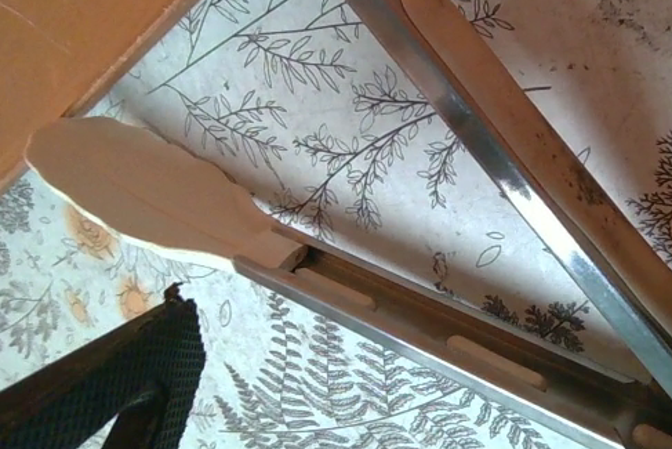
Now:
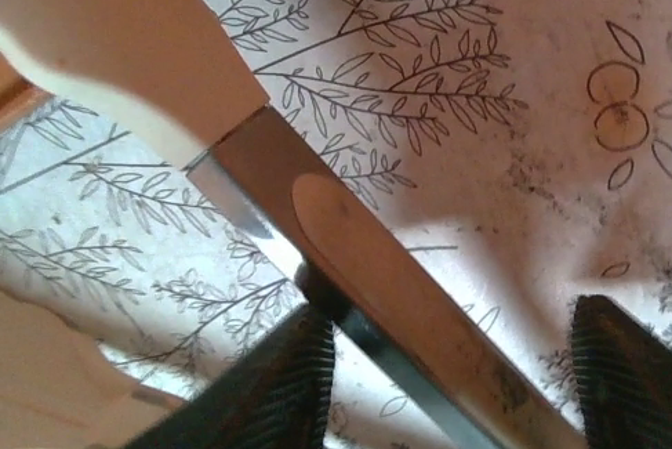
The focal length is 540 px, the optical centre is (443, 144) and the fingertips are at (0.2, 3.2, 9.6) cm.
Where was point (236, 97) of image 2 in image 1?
out of view
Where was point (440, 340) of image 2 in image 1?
[520, 124]
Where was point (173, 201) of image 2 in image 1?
[312, 61]
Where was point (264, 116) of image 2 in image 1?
out of view
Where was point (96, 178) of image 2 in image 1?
[257, 46]
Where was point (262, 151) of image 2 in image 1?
out of view
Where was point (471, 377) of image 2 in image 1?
[547, 160]
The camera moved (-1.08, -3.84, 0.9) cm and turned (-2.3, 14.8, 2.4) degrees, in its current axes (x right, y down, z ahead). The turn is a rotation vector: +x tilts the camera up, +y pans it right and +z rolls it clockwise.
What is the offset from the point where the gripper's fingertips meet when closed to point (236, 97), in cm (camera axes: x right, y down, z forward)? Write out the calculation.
Same point in image 1: out of view, so can't triangulate
Depth by eye ≈ 7.7 cm
Right of the camera = (x - centre x) × depth / focal length = (236 - 443) × 7.7 / 540 = -3.0 cm
Down from the camera = (y - centre y) × depth / focal length = (97 - 144) × 7.7 / 540 = -0.7 cm
Offset = (right, down, depth) - fingertips = (-3.0, -0.7, 7.7) - (0.2, 3.2, 9.6) = (-3.2, -3.9, -1.9) cm
Between the fingers? no
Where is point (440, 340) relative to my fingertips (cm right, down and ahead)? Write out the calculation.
Same point in image 1: (520, 124)
Lens distortion: small
With the camera's turn undone = (520, 124) rotated by (2.3, -14.8, -2.4) degrees = (378, 102)
Parallax in y = 102 - 340 = -238 px
Pixels from centre = 102 - 144 = -42 px
Depth = (focal length × move down - pixels from centre × move ahead) / parallax = (540 × (-3.84) - (-42) × 0.9) / (-238) = (-2073.6 - (-37.8)) / (-238) = -2035.8 / (-238) = 8.6 cm
Right of the camera = (x - centre x) × depth / focal length = (440 - 443) × 8.6 / 540 = 0.0 cm
Down from the camera = (y - centre y) × depth / focal length = (340 - 144) × 8.6 / 540 = 3.1 cm
Offset = (right, down, depth) - fingertips = (0.0, 3.1, 8.6) - (0.2, 3.2, 9.6) = (-0.2, -0.1, -1.0) cm
Between the fingers? yes
